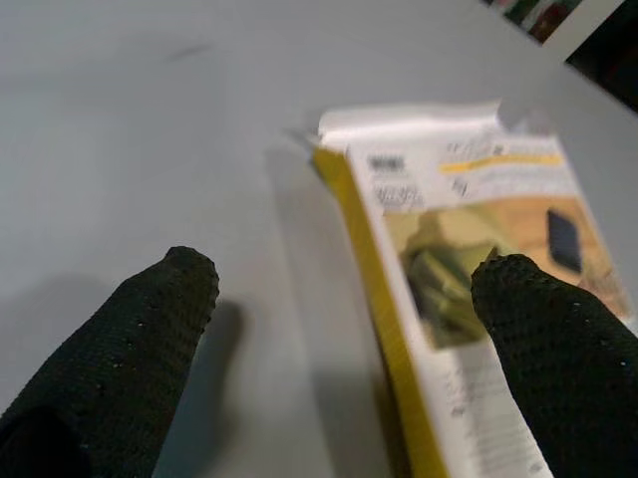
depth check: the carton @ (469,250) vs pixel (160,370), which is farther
The carton @ (469,250)

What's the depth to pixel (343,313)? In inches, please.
6.0 in

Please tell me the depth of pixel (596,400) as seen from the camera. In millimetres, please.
63 mm

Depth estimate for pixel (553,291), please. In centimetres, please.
7.7 cm

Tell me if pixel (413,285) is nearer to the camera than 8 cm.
No

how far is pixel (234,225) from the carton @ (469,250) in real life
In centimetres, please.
8.7 cm

